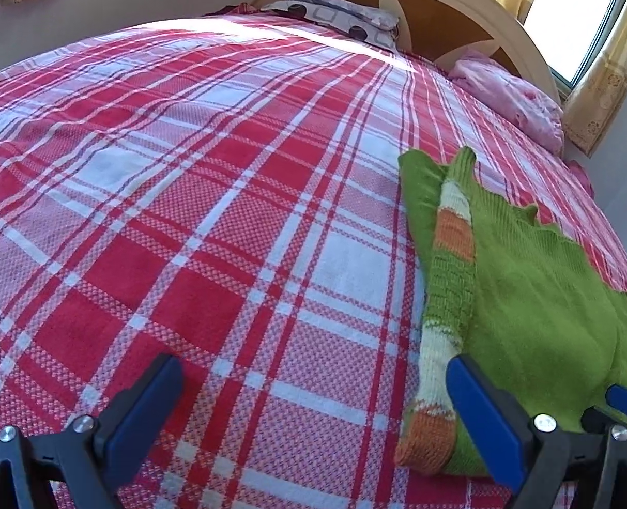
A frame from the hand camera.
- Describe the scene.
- A bed with a red and white checked cover fills most of the view, with pillows by a curved headboard at the far end. A green knit item with a striped band lies near the right side, close to the gripper's dark and blue fingers. A bright window with a patterned curtain is at the upper right.
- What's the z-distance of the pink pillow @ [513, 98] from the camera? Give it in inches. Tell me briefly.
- I'd estimate 39.0 in.
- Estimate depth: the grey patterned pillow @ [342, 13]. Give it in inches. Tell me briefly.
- Approximately 41.5 in.
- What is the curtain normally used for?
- Blocking light and giving privacy
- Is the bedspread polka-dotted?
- No, the bedspread has a plaid pattern.
